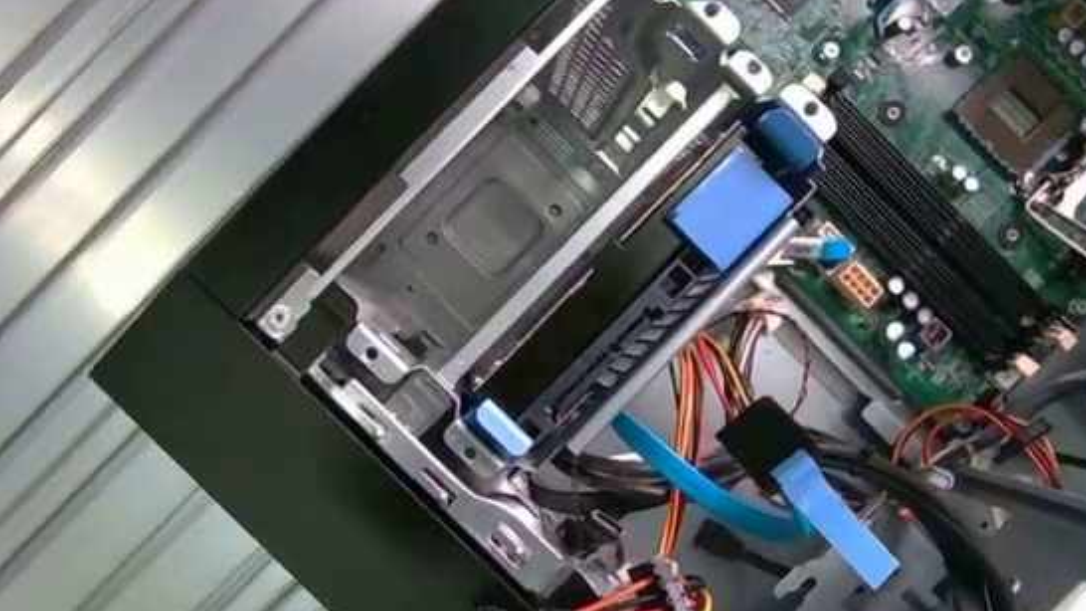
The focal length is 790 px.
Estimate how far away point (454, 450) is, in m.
0.204
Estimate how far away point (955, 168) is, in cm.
33.5
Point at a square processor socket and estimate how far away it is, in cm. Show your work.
Position in the image: (1017, 112)
Endpoints: (983, 80), (1051, 148)
Size in pixels = sqrt((1051 - 983)^2 + (148 - 80)^2) = 96 px
Physical size ≈ 4.1 cm
Depth = focal length * physical size / size in pixels = 790 * 4.1 / 96 = 33.7 cm
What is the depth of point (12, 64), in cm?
35.9
